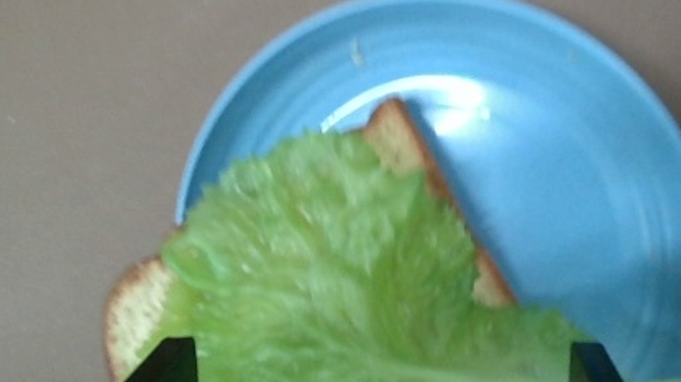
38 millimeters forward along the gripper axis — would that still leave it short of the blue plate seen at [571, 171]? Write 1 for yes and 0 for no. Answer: 1
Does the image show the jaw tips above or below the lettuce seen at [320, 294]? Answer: below
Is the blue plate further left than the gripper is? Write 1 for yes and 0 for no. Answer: 0
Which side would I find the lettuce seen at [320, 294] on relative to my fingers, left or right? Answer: left
